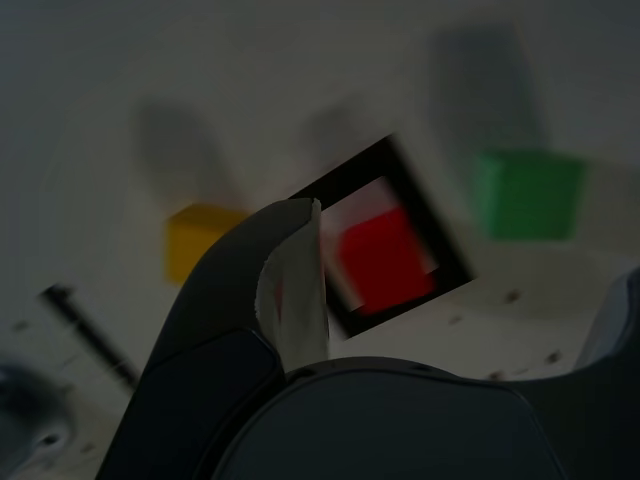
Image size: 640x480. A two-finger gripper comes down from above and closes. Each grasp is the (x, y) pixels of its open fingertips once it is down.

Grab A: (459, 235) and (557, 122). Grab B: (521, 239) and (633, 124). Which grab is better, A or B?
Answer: A

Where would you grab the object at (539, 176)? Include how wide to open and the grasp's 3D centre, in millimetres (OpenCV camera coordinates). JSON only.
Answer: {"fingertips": [[462, 247], [574, 120]], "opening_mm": 86, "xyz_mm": [109, -29, 214]}

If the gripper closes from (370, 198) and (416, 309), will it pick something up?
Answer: Yes

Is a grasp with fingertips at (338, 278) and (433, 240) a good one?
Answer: Yes

